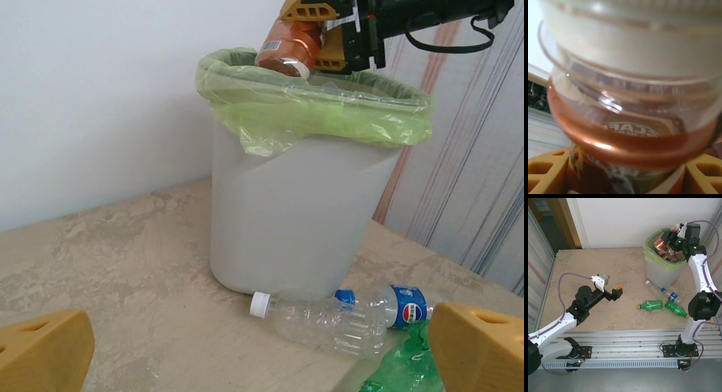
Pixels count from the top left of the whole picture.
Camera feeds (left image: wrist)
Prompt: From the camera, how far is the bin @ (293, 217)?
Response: About 392 millimetres.

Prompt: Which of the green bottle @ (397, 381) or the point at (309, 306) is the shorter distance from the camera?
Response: The green bottle @ (397, 381).

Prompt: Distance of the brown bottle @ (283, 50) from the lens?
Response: About 342 millimetres.

